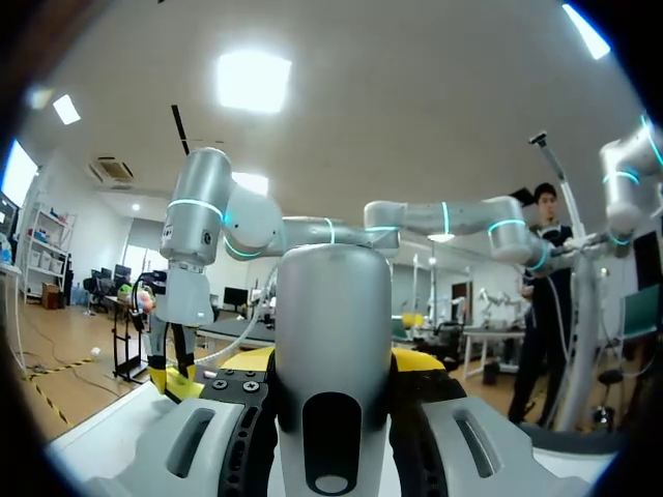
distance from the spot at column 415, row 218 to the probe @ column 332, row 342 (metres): 0.56
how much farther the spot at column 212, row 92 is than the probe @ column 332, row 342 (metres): 1.26
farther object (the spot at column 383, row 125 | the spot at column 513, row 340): spot at column 513, row 340
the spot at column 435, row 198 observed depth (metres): 2.97
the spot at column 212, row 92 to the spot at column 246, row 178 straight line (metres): 1.56
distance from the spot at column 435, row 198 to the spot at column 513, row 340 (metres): 2.64
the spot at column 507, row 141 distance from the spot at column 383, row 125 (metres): 1.38
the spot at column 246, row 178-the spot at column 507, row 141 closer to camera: spot at column 507, row 141
